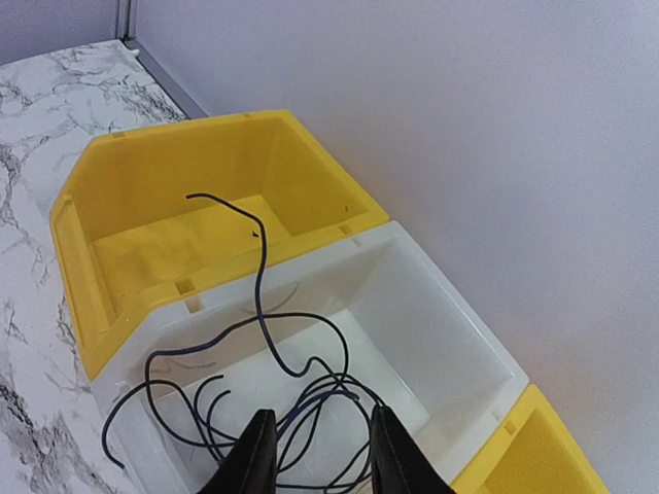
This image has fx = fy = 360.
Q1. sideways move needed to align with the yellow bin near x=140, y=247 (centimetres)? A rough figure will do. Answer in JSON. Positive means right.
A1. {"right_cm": -13}

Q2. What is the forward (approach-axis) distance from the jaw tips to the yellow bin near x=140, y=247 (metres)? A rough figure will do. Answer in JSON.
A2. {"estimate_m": 0.14}

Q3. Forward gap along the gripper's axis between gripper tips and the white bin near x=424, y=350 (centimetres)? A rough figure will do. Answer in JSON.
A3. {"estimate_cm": 9}

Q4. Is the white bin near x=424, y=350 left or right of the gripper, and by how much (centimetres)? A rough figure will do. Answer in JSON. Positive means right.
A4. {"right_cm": 6}

